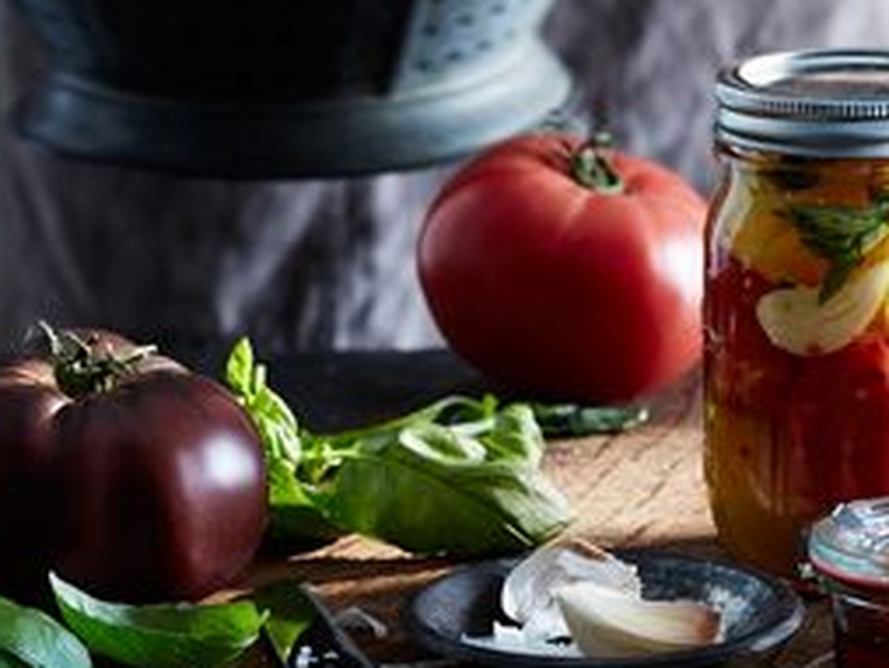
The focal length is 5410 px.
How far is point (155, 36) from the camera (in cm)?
172.1
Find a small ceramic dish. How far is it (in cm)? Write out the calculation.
Location: (659, 575)
Edge pixels: (404, 624), (803, 613)
Apparent size = sqrt((803 - 404)^2 + (624 - 613)^2) = 399 px
Real size ≈ 10.2 cm
Distance = focal length * real size / apparent size = 5410 * 10.2 / 399 = 138.3 cm
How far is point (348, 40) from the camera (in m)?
1.720
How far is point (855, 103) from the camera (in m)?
1.419
